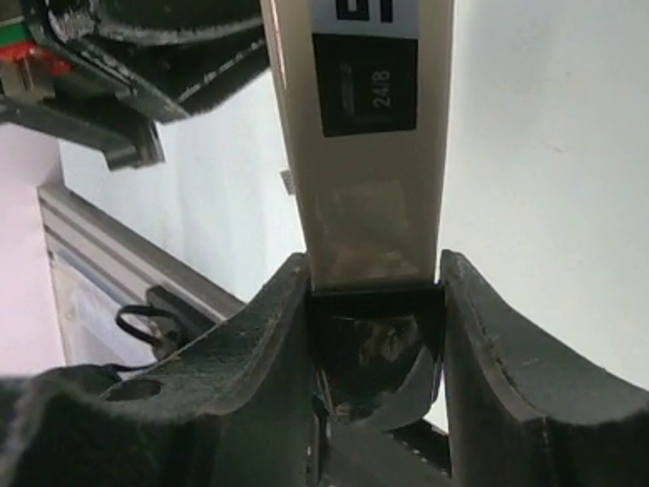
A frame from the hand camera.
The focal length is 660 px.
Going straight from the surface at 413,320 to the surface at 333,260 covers 0.022 metres.
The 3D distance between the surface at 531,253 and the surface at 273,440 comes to 0.216 metres.
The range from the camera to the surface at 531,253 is 0.271 metres.
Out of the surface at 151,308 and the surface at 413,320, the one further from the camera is the surface at 151,308.
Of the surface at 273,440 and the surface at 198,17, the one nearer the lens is the surface at 273,440.
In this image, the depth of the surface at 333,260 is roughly 0.118 metres.
